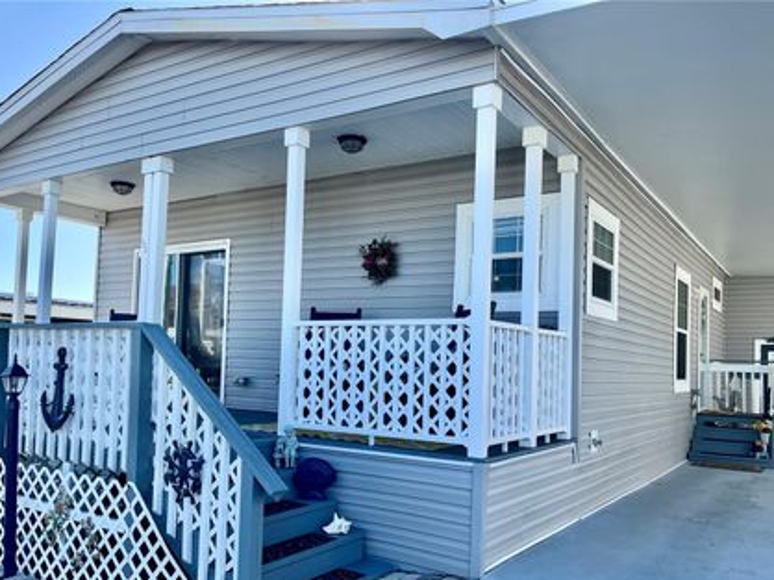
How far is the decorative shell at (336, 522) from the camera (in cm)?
419.5
